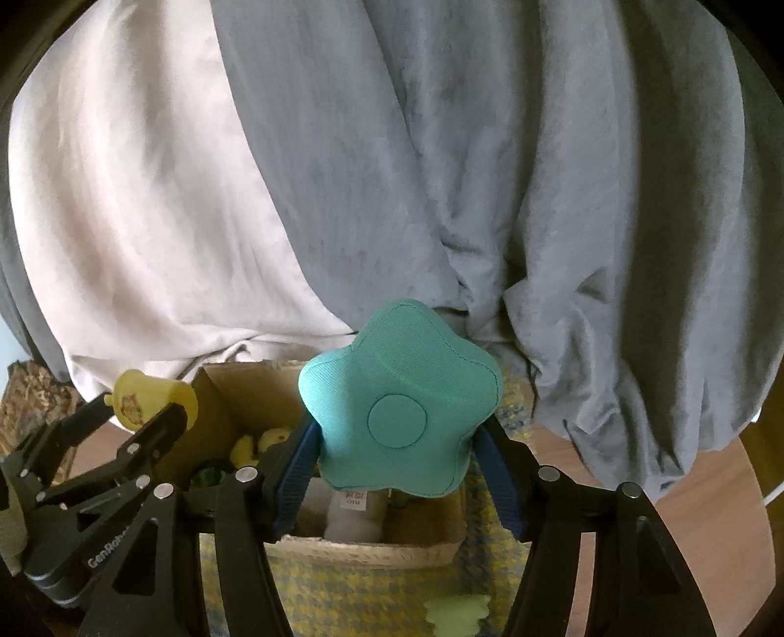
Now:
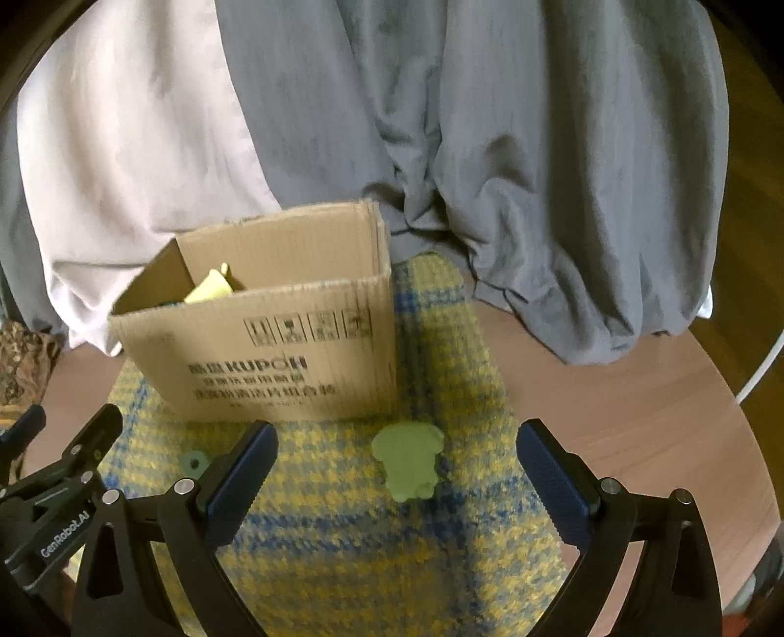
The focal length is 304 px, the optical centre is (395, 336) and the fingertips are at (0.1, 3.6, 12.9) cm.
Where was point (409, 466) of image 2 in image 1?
[454, 630]
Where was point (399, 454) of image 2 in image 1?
[447, 620]
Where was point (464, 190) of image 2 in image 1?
[542, 328]
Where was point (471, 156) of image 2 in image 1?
[556, 298]
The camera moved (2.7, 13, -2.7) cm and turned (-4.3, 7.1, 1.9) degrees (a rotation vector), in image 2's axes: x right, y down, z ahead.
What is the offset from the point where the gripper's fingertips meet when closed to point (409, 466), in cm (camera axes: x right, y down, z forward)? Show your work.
Match in image 1: (454, 630)
Lens distortion: too large to triangulate
Depth by eye ≈ 20.7 cm
Right of the camera ≈ 1.0 cm
Down from the camera ≈ 9.5 cm
From the fingertips = (right, down, depth) − fingertips = (1.0, 9.5, 20.7) − (0.1, 3.6, 12.9) = (0.9, 5.9, 7.8) cm
Between the fingers? no
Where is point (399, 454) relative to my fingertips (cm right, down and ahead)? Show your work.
Match in image 1: (447, 620)
Lens distortion: too large to triangulate
Depth by eye ≈ 20.9 cm
Right of the camera ≈ 0.3 cm
Down from the camera ≈ 8.6 cm
From the fingertips = (right, down, depth) − fingertips = (0.3, 8.6, 20.9) − (0.1, 3.6, 12.9) = (0.2, 5.0, 8.0) cm
Between the fingers? no
